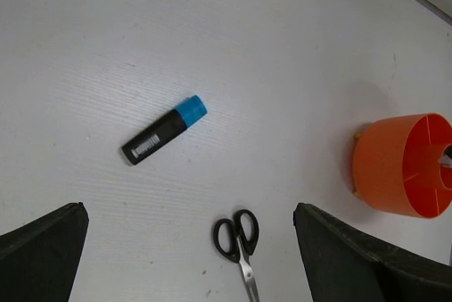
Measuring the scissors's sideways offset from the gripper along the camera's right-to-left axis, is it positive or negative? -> negative
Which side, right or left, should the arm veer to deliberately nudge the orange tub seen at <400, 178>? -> right
